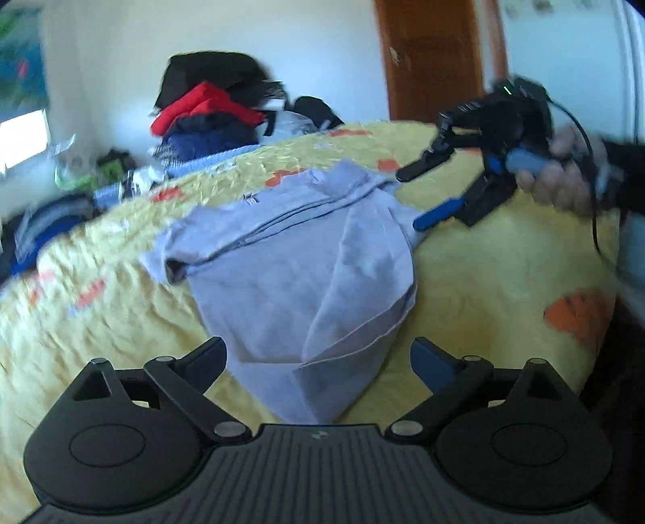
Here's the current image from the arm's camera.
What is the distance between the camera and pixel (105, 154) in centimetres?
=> 212.9cm
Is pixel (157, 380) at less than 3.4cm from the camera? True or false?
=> false
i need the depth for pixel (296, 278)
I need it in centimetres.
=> 31.1cm
